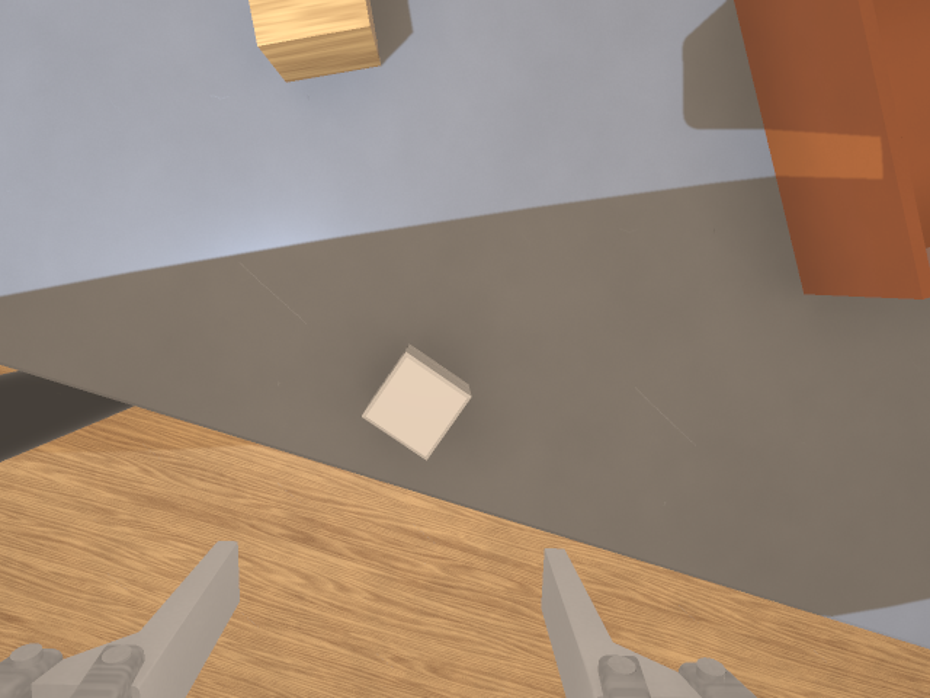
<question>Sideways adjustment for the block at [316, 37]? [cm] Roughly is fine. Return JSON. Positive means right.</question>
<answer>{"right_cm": -3}</answer>
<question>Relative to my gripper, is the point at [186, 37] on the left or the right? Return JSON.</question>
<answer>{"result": "left"}</answer>
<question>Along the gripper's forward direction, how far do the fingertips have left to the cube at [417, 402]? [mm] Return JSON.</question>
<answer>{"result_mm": 91}</answer>
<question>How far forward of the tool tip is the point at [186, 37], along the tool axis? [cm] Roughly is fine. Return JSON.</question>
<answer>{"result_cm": 13}</answer>
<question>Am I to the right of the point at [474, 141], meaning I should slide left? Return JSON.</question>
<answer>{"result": false}</answer>
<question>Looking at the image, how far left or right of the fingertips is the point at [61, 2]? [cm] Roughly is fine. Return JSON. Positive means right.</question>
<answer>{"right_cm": -14}</answer>
